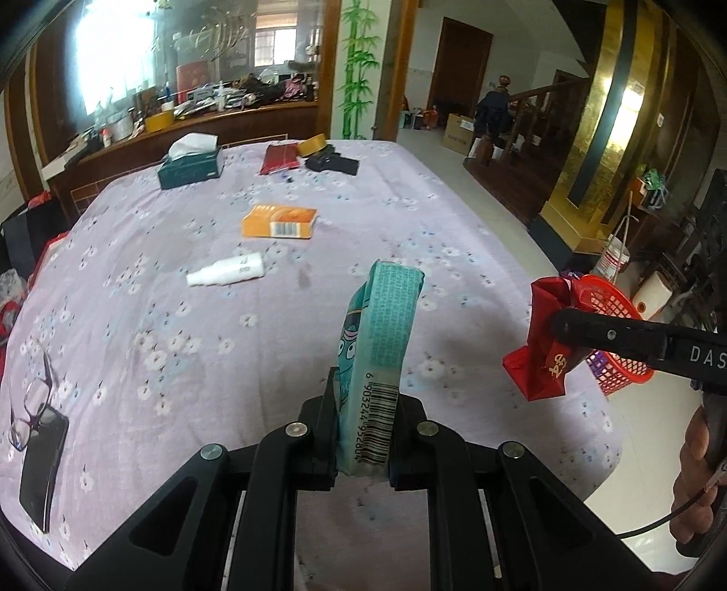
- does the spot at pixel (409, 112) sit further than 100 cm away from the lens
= Yep
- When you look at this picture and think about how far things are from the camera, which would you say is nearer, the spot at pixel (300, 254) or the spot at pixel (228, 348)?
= spot at pixel (228, 348)
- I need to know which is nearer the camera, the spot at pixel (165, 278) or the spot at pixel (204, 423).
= spot at pixel (204, 423)
